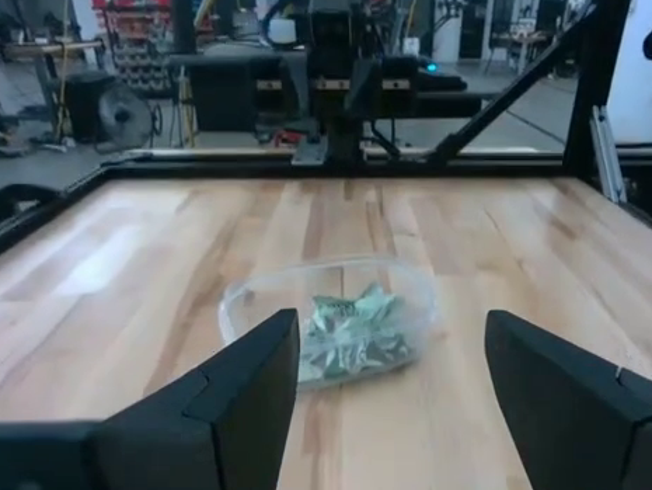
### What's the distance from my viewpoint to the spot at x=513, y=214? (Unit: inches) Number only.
23.1

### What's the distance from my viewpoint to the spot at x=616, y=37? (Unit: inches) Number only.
23.2

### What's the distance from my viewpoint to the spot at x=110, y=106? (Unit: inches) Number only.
136.3

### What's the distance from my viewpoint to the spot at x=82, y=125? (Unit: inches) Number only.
141.2

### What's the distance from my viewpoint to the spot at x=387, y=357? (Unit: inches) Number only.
13.7

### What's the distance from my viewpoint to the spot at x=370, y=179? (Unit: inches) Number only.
28.2

